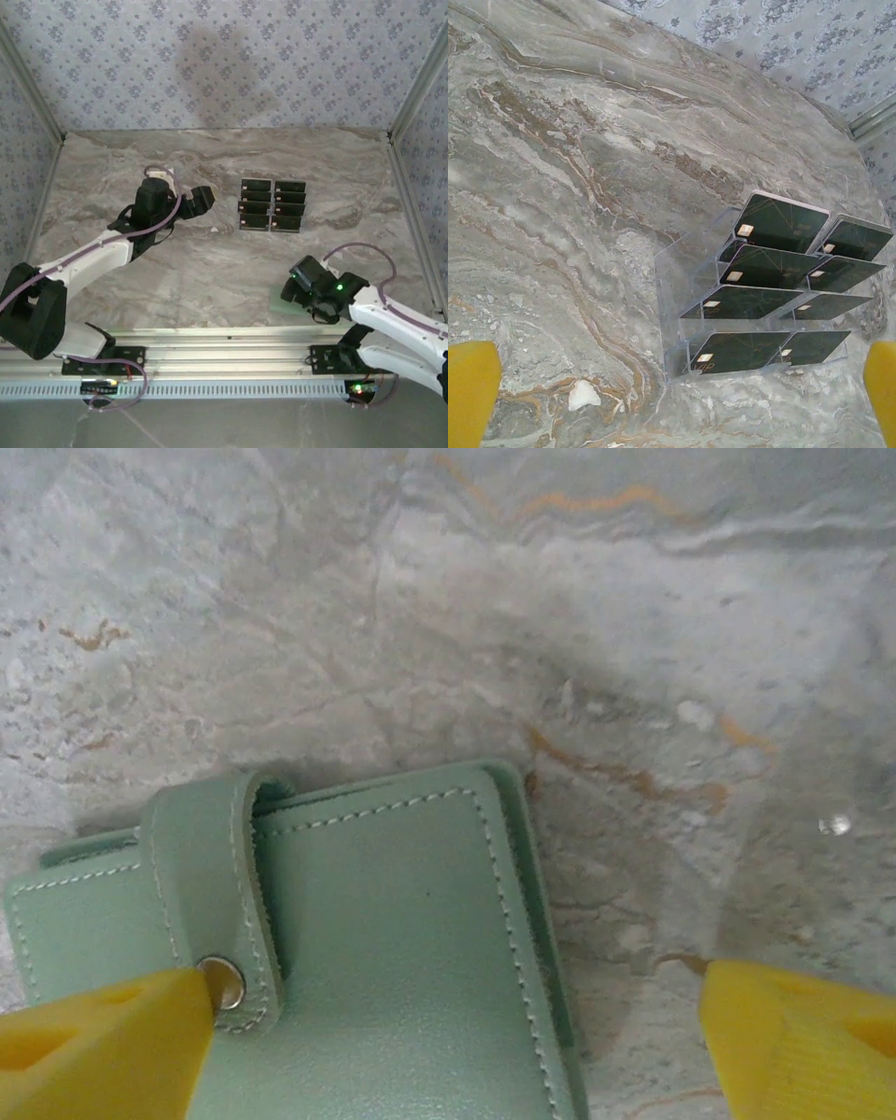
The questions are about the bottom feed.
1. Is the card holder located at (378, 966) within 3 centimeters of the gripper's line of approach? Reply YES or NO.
YES
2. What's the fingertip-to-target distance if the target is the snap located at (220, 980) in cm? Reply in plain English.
Around 4.3 centimeters to the snap located at (220, 980).
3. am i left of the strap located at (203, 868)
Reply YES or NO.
NO
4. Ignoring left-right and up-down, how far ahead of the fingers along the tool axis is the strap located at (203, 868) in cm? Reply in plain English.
Something like 1.2 centimeters.
